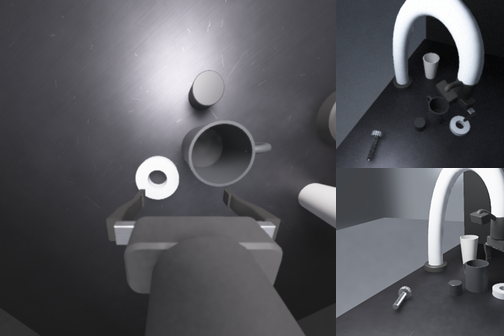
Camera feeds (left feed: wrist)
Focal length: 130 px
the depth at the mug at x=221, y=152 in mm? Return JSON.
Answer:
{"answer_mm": 217}
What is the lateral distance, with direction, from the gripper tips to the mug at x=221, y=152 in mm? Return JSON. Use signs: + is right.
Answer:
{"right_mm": 68}
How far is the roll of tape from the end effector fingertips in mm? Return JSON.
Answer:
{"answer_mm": 73}
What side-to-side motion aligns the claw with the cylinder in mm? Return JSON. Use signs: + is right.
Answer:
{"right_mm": 29}
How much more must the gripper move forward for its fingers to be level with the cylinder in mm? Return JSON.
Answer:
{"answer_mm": 45}
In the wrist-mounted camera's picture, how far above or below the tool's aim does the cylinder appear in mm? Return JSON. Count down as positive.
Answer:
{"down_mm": -122}
